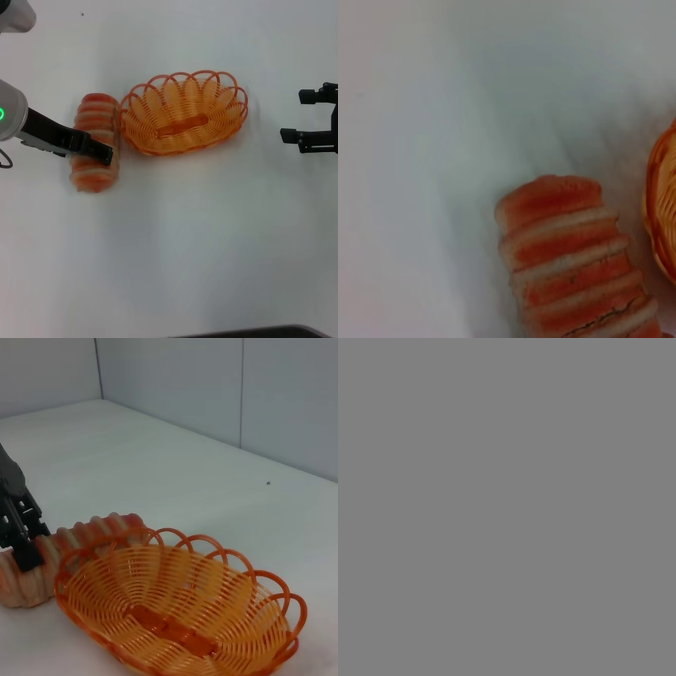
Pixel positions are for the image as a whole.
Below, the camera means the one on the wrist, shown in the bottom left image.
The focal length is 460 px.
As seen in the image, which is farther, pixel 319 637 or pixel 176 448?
pixel 176 448

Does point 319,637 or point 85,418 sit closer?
point 319,637

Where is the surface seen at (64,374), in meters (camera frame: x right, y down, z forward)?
(-0.206, -0.263, 0.924)

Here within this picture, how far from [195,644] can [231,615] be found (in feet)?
0.109

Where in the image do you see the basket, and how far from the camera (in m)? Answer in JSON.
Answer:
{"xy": [172, 621], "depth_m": 0.334}

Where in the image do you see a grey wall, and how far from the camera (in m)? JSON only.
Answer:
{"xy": [257, 396], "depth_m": 0.604}

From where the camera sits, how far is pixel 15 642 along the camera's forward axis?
33.2 centimetres

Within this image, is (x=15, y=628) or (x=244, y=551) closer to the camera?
(x=15, y=628)

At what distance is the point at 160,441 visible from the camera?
0.713 metres

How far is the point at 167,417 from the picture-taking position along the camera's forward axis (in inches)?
31.36

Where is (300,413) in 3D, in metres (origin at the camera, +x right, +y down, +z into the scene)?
(0.155, -0.110, 0.554)

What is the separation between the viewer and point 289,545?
42.6 cm

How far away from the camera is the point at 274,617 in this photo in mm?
299

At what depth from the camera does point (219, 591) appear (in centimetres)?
33.8

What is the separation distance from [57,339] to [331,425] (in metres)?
0.585

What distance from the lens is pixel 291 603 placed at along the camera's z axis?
34.9 cm

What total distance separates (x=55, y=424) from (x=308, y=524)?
532 millimetres

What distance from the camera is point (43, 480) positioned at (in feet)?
1.979

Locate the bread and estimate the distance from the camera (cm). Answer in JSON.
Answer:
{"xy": [84, 537], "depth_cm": 38.6}

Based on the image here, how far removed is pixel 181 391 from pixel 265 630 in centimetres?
51.4
